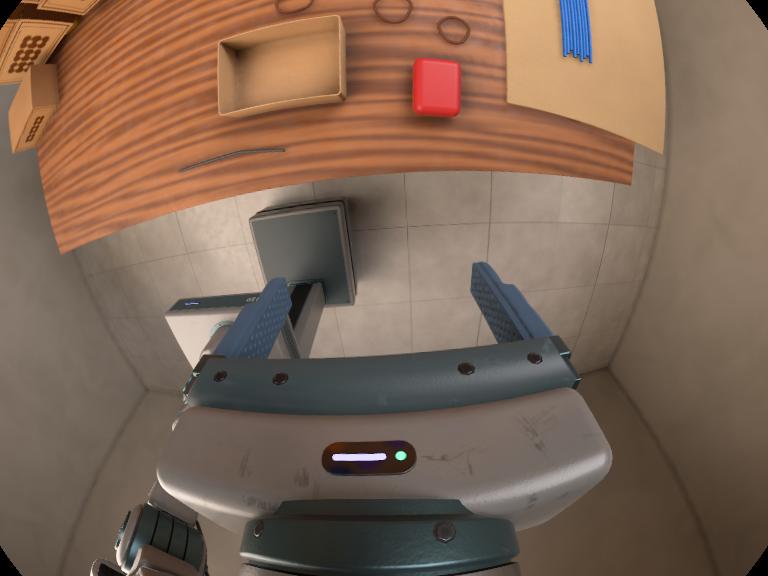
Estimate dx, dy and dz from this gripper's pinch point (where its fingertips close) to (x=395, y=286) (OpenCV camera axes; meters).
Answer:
(0.068, -0.006, 1.408)

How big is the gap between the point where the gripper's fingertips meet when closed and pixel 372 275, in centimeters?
137.5

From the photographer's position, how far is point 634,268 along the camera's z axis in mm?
1521

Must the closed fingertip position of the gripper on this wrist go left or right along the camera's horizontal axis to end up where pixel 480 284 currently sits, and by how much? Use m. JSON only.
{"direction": "right", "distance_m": 0.055}

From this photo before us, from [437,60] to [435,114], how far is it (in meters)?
0.121

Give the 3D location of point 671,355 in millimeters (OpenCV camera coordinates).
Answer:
(2130, 500, 1229)

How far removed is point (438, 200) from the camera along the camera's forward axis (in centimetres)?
133.5

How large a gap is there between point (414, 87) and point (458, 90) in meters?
0.090

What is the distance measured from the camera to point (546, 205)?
1.332 metres

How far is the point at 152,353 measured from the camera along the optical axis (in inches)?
73.83

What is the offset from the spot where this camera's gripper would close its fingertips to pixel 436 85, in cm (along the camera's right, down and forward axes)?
(10.8, -40.2, 28.4)

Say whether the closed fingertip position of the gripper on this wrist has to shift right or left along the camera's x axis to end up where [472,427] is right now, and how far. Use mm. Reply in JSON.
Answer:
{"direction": "right", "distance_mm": 22}

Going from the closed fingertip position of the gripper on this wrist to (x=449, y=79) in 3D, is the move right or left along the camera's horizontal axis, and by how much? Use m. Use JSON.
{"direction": "right", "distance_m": 0.135}

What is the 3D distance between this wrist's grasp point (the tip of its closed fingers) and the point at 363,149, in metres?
0.499

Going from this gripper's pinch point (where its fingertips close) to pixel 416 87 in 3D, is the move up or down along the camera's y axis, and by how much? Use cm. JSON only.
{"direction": "up", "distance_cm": 40.0}

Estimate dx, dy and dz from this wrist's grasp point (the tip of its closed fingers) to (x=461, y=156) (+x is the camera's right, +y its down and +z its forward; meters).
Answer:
(0.178, -0.295, 0.402)

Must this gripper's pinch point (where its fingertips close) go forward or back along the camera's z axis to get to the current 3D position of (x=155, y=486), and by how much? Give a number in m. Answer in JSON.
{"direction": "forward", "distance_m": 0.028}

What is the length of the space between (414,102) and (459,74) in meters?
0.116

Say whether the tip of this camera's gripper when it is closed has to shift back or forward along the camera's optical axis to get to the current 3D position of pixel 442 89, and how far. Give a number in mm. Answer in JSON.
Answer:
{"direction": "forward", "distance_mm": 288}

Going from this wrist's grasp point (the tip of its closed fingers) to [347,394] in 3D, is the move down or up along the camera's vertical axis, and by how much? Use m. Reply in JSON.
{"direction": "down", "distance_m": 0.029}
